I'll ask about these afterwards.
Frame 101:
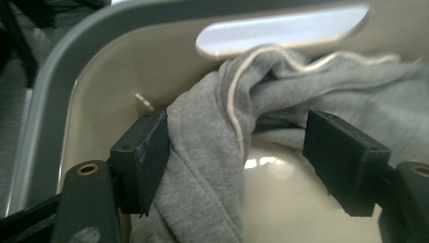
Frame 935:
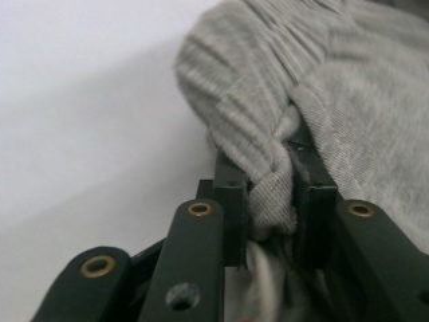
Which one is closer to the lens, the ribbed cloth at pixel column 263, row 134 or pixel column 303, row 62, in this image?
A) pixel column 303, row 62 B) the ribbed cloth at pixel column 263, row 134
B) the ribbed cloth at pixel column 263, row 134
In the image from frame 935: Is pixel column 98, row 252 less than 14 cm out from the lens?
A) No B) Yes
B) Yes
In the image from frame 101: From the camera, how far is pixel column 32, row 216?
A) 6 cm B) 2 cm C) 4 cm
A) 6 cm
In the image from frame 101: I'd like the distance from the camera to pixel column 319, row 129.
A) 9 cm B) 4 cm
A) 9 cm
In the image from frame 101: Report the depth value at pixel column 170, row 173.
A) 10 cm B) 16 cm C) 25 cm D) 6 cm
A) 10 cm
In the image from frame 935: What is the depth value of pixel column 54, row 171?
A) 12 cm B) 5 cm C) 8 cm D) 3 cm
A) 12 cm
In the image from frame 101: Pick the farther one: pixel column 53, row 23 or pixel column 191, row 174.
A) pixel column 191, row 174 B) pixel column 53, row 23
B) pixel column 53, row 23
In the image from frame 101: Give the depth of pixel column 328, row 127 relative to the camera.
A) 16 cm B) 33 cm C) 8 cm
C) 8 cm
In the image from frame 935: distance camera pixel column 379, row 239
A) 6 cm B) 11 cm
A) 6 cm
